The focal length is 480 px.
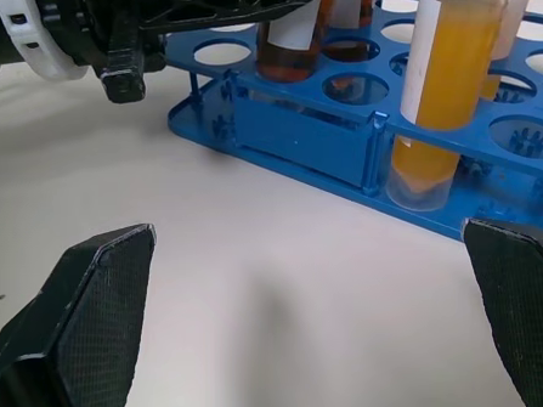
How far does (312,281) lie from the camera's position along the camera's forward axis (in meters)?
0.18

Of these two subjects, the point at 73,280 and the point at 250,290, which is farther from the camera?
the point at 250,290

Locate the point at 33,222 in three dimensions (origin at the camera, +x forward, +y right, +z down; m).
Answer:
(0.209, -0.105, 0.009)

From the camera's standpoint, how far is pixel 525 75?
0.21 meters

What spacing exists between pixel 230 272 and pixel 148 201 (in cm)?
5.8

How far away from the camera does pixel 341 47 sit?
9.27 inches

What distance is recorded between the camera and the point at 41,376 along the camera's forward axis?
0.06 metres

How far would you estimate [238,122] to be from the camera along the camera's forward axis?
0.23 meters

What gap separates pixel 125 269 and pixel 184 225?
12.1 centimetres

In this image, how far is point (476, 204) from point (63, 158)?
0.648 ft

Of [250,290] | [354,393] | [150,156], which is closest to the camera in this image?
[354,393]

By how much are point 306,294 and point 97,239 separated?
0.353 ft

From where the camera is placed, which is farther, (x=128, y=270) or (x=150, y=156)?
(x=150, y=156)

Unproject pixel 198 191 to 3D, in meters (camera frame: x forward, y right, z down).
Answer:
(0.223, -0.033, -0.005)

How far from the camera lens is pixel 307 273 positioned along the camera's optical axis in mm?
186

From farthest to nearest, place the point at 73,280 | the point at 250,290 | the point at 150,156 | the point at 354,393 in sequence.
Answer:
the point at 150,156 → the point at 250,290 → the point at 354,393 → the point at 73,280

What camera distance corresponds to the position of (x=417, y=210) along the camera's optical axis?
20.4cm

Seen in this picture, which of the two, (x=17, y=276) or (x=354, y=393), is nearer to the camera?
(x=354, y=393)

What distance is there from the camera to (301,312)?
0.17 metres

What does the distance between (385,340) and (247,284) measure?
0.06 meters

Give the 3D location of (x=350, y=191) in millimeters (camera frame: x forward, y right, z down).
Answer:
(214, 35, -5)

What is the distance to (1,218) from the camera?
21.2cm
